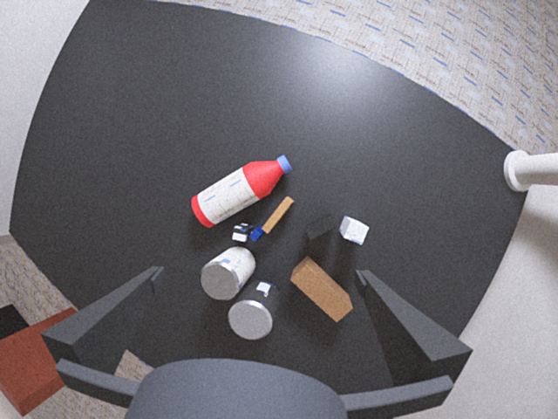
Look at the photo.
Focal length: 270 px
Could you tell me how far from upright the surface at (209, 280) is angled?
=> About 90 deg
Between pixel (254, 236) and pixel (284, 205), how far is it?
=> About 7.2 cm
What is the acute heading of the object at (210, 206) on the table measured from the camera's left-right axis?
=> About 29 deg
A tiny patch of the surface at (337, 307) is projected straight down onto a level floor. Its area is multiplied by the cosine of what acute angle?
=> About 0 deg
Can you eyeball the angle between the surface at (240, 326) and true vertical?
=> About 90 deg
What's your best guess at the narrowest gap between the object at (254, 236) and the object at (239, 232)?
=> About 0.8 cm
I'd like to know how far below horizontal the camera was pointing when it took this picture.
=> About 82 deg
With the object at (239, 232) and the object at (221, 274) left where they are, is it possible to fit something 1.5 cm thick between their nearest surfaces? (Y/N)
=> Y
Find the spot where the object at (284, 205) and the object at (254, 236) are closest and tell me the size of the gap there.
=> About 0.5 cm
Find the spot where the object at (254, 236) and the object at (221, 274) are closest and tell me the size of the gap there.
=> About 3.8 cm
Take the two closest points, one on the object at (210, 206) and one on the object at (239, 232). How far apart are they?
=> About 2.2 cm
